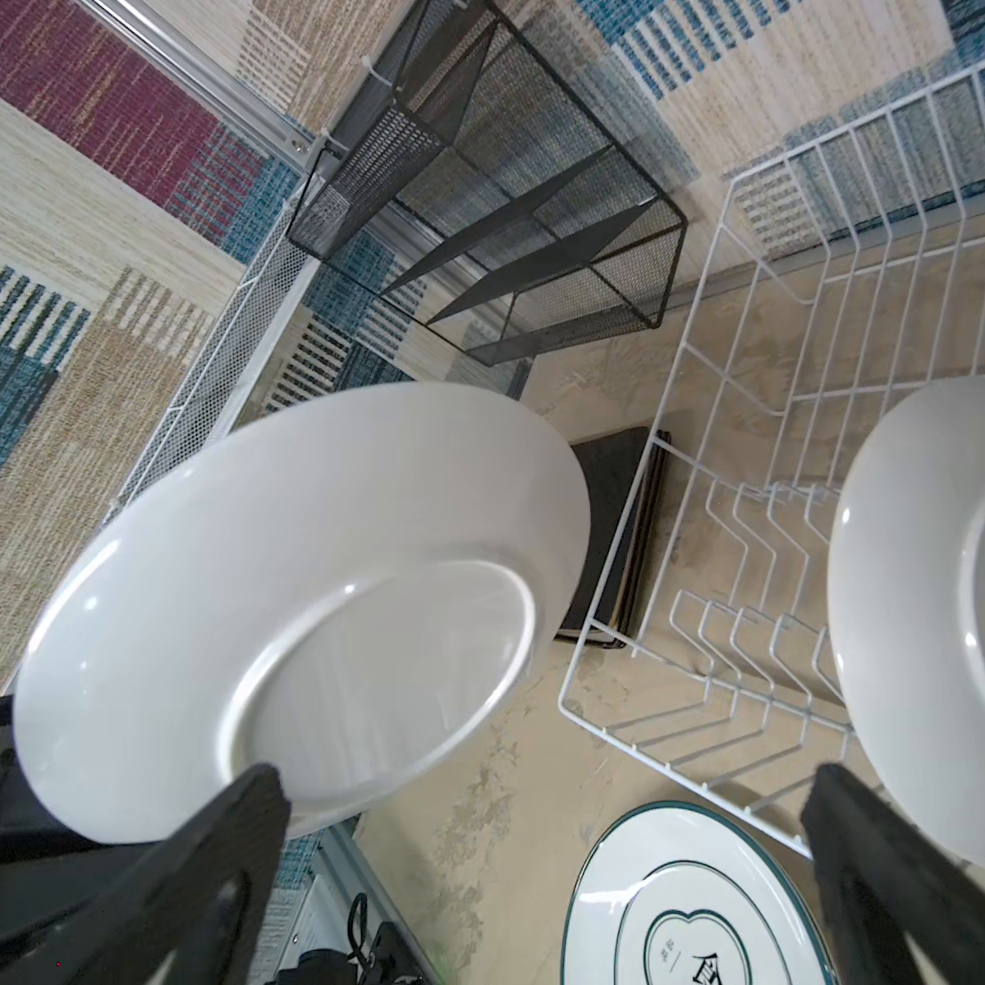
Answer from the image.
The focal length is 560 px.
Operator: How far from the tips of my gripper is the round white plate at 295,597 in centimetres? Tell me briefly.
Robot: 8.8 cm in a straight line.
